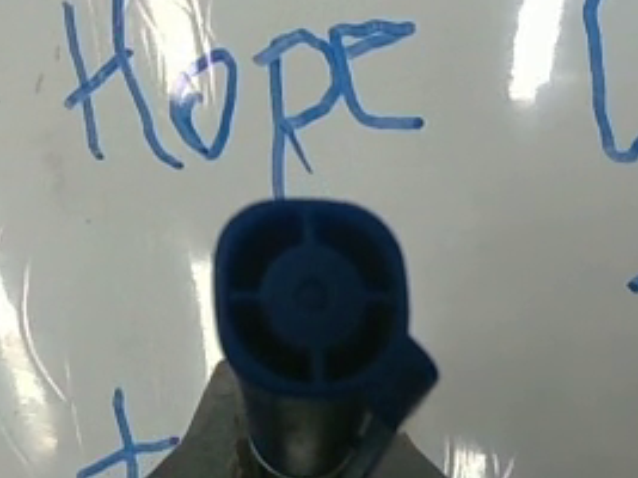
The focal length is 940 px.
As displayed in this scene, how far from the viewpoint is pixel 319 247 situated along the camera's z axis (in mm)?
61

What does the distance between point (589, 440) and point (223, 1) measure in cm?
12.1

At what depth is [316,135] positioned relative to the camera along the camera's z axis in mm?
201

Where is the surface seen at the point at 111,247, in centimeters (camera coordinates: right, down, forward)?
(-4.8, 0.2, 21.5)

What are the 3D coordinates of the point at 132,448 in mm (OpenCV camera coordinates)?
(-44, 49, 218)

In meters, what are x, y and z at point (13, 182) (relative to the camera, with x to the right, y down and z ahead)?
(-0.072, -0.013, 0.220)

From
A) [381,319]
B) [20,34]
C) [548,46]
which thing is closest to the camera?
[381,319]

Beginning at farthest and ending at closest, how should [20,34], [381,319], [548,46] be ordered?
[20,34], [548,46], [381,319]

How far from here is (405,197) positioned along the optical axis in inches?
7.79

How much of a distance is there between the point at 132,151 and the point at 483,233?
0.263 ft

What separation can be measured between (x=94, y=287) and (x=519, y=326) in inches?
3.81

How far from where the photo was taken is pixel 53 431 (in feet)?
0.731

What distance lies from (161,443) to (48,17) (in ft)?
0.330

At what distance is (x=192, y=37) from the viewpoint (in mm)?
206

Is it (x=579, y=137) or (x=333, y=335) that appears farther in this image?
(x=579, y=137)

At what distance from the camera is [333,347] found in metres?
0.064

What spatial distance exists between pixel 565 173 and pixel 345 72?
0.050 m

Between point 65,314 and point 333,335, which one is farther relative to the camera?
point 65,314

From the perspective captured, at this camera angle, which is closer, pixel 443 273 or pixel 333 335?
pixel 333 335

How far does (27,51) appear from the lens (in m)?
0.215

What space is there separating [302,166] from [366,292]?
0.464 feet

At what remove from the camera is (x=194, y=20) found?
20.5cm

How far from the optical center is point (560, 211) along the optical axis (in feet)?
0.624
